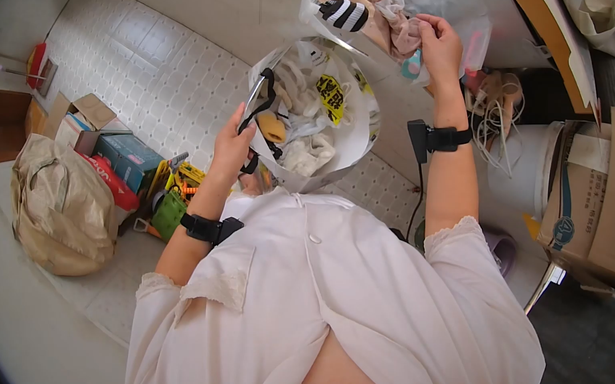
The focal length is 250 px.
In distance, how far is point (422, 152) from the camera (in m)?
0.371

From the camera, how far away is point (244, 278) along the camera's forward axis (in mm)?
222

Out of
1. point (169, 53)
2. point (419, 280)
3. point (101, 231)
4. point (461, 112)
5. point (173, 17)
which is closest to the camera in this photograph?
point (419, 280)

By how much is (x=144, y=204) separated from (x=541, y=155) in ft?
5.094

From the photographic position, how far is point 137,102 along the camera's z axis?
1.157 meters

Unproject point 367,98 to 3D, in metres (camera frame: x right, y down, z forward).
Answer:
(0.157, -0.246, 0.606)

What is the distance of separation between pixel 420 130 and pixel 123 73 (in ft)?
5.497

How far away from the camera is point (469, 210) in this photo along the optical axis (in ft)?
1.047

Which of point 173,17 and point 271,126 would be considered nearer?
point 271,126

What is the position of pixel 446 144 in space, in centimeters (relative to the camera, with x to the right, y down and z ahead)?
(21.0, -6.9, 32.5)

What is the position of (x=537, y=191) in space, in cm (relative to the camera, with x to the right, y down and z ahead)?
(52.8, 1.3, 38.2)

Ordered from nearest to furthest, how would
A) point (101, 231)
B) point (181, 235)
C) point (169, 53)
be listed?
point (181, 235) < point (101, 231) < point (169, 53)

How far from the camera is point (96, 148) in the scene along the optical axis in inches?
33.46

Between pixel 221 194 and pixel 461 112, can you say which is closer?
pixel 461 112

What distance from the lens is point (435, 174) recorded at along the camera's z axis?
352 millimetres

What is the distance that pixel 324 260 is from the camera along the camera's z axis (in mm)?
241

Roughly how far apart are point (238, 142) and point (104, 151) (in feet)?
3.244

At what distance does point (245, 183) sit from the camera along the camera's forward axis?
50.45 inches

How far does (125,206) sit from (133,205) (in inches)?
4.05

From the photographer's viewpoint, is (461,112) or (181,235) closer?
(461,112)

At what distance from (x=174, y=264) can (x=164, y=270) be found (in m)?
0.021

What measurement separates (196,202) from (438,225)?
380 millimetres

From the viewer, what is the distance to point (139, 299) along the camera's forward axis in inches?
10.35
